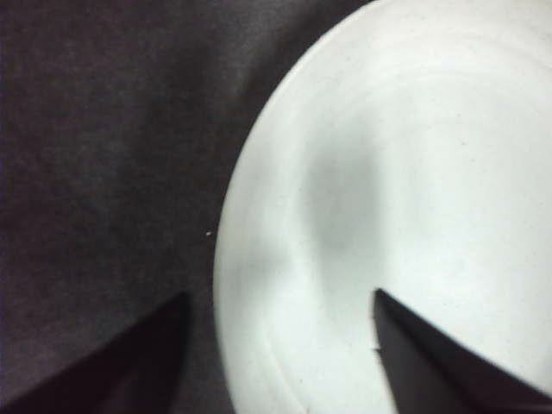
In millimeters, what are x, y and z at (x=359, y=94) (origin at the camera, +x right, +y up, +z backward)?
(27, 40, -140)

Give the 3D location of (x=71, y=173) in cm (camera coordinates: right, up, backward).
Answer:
(-6.8, 1.1, -12.6)

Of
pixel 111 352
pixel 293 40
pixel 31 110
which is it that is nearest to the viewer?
pixel 111 352

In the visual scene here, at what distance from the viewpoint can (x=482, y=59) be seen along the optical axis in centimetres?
15.5

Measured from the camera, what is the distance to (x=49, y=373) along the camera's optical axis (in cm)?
12.6

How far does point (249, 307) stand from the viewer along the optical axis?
0.414 ft

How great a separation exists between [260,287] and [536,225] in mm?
130

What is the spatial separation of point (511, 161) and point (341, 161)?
0.080 metres

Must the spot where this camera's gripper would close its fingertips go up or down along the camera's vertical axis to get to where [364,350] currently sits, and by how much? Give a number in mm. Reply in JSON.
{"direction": "down", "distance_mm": 25}

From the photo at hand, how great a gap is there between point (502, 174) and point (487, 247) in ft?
0.105

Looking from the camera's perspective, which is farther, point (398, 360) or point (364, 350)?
point (364, 350)

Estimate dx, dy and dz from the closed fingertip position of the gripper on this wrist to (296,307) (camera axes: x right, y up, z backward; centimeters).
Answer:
(0.4, -0.6, -1.5)

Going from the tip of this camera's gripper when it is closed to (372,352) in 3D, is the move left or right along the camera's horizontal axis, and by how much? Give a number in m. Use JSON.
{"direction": "right", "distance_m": 0.033}

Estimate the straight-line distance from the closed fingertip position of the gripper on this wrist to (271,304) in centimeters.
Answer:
1.1

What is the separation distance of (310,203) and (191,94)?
0.184 feet

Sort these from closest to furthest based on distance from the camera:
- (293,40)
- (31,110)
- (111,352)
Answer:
(111,352) → (31,110) → (293,40)

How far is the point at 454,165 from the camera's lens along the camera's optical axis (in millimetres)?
160

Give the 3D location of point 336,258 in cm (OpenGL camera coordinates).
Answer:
(2.0, -1.9, -14.6)

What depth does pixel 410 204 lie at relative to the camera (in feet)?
0.507

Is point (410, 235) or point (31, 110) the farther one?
point (410, 235)

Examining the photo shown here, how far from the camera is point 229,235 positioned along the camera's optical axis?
12.0 centimetres

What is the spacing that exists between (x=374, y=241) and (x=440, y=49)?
0.076 metres

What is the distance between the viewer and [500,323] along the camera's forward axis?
169 mm

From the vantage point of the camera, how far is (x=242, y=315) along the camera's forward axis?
12.4cm

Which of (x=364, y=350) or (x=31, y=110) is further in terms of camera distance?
(x=364, y=350)

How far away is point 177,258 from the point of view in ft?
0.445

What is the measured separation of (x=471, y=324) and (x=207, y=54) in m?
0.148
